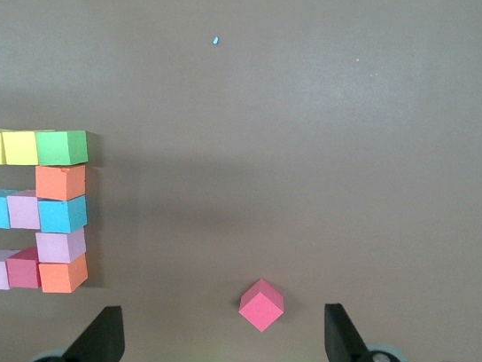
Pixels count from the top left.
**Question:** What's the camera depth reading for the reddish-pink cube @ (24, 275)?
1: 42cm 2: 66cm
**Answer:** 2: 66cm

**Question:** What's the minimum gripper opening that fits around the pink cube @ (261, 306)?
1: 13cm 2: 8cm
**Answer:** 2: 8cm

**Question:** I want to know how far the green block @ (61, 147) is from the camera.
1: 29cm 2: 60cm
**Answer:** 2: 60cm

